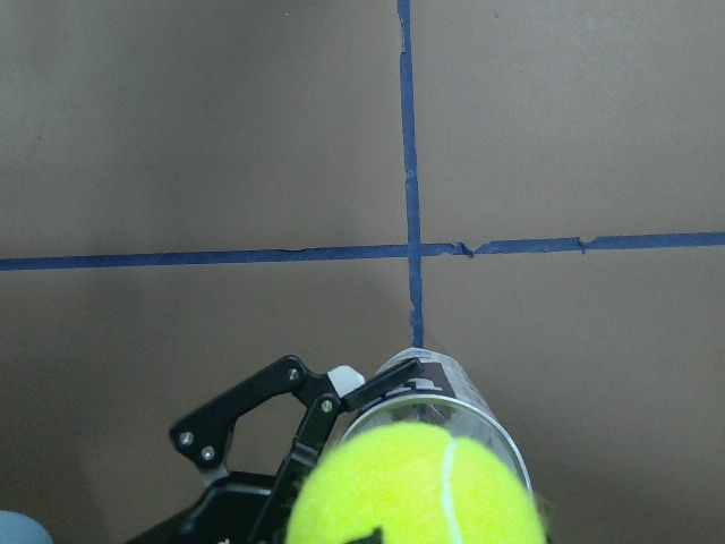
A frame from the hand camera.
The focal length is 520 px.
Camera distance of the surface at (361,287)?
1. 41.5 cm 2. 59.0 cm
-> 1
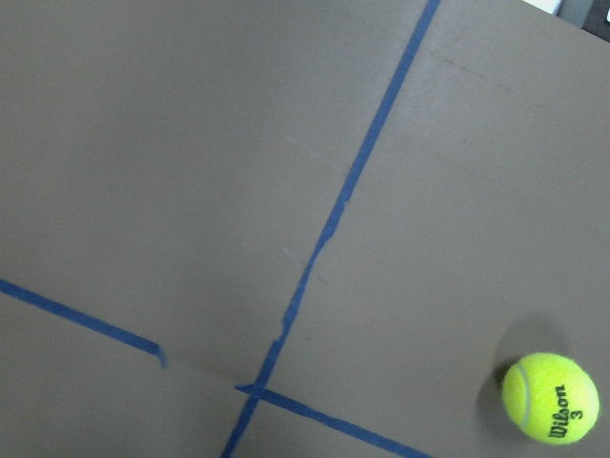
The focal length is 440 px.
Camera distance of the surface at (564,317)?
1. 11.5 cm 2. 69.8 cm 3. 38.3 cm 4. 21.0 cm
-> 3
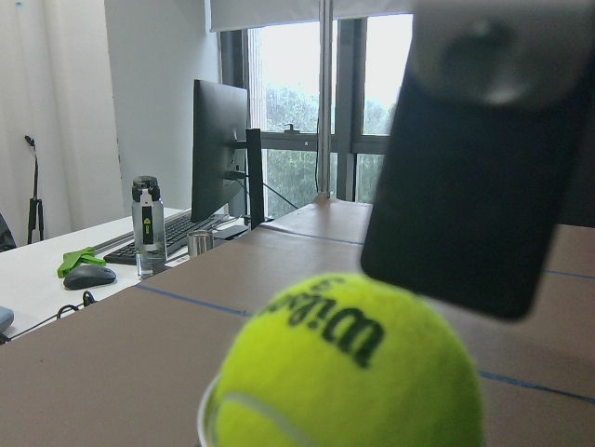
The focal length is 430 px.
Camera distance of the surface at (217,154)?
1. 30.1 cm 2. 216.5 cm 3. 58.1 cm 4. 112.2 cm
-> 4
